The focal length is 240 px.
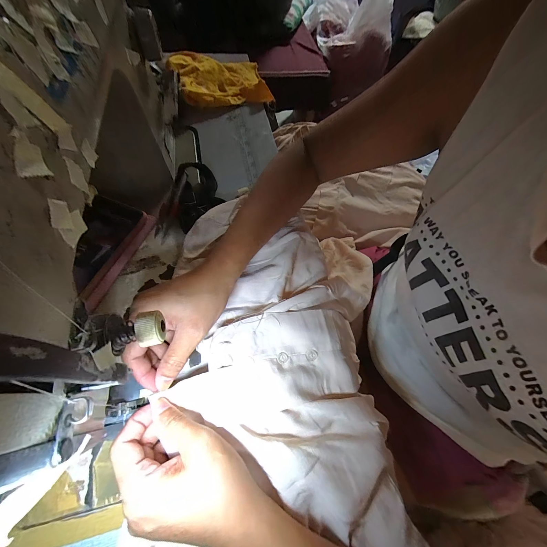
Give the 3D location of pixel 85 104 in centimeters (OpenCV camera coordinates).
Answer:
(-11.1, -10.0, 14.0)

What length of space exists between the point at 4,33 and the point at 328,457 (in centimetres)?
31.2

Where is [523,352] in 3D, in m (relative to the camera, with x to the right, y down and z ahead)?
(0.179, 0.057, 0.170)

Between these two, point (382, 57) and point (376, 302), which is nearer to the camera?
point (376, 302)

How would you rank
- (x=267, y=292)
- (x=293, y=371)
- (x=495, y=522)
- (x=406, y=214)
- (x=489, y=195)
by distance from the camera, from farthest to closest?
(x=406, y=214) > (x=495, y=522) > (x=267, y=292) > (x=293, y=371) > (x=489, y=195)

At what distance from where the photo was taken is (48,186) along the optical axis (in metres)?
0.101

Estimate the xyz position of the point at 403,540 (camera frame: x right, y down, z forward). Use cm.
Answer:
(10.3, 21.1, 18.7)

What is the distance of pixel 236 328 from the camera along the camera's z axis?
229 millimetres

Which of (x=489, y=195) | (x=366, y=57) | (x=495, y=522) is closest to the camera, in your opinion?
(x=489, y=195)

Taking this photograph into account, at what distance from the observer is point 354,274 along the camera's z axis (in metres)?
0.385

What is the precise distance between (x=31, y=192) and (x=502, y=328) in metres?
0.299

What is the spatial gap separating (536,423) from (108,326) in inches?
11.06

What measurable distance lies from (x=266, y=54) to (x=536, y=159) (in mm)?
1340

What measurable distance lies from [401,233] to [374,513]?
485mm

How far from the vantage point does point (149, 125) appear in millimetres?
274

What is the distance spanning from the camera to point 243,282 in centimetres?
26.2

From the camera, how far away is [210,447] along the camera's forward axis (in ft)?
0.553

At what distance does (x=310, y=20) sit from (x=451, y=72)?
5.708 ft

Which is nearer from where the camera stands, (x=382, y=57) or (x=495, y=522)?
(x=495, y=522)

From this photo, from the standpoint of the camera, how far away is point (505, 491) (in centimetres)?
34.9

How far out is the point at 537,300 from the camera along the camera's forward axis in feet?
0.521

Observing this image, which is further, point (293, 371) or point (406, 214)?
point (406, 214)

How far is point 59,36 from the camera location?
13.0 cm
